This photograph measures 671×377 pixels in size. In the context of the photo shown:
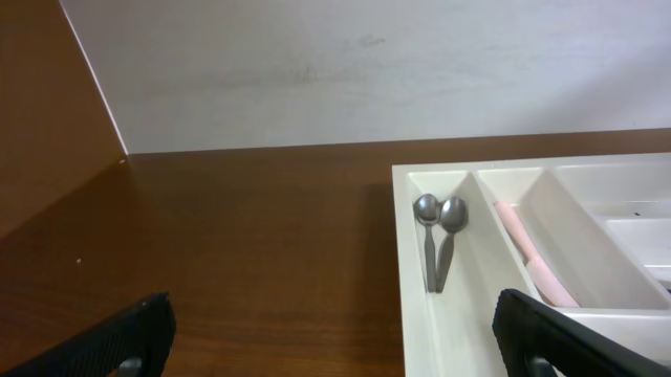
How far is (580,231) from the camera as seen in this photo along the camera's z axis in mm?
311

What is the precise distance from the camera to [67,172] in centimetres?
57.5

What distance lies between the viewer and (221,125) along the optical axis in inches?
25.27

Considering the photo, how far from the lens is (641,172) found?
37.1 centimetres

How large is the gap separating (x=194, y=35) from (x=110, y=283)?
16.35 inches

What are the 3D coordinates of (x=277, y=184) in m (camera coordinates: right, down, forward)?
(-0.090, -0.007, 0.517)

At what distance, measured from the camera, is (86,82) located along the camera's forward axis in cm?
61.5

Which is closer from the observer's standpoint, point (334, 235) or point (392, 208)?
point (334, 235)

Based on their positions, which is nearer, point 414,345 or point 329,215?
point 414,345

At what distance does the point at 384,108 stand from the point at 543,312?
0.540 meters

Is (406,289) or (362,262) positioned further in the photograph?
(362,262)

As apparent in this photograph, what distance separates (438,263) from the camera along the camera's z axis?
13.30 inches

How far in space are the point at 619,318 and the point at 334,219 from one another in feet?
0.923

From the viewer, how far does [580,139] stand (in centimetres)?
53.8

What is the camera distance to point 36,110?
20.74 inches

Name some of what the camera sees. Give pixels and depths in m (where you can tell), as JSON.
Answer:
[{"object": "small spoons", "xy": [453, 215], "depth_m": 0.387}, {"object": "pink knife", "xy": [523, 249]}, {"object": "white wall", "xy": [366, 72], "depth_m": 0.563}]

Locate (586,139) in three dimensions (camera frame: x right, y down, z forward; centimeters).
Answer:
(39.7, -7.9, 53.6)

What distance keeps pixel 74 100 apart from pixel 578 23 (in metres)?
0.824
